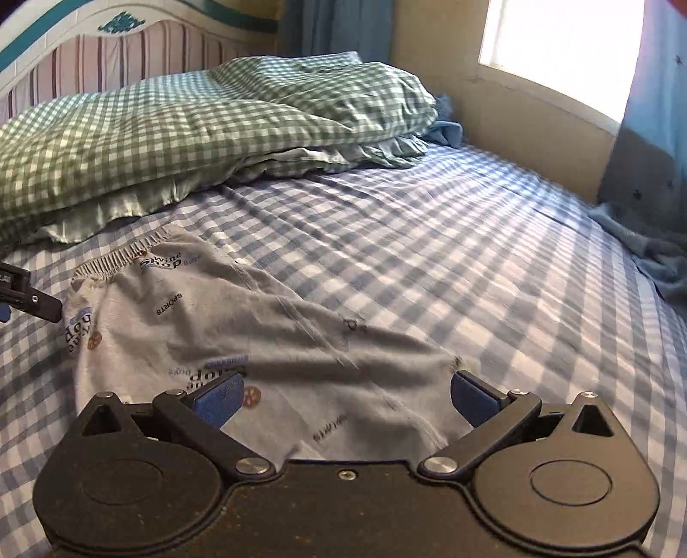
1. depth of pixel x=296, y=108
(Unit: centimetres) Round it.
around 49 centimetres
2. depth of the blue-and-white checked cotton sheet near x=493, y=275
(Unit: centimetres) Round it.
around 35 centimetres
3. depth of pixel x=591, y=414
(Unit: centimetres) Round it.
around 7 centimetres
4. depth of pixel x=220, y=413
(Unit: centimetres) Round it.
around 10 centimetres
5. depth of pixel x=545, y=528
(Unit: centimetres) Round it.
around 3 centimetres
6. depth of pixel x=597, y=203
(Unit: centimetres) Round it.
around 68 centimetres
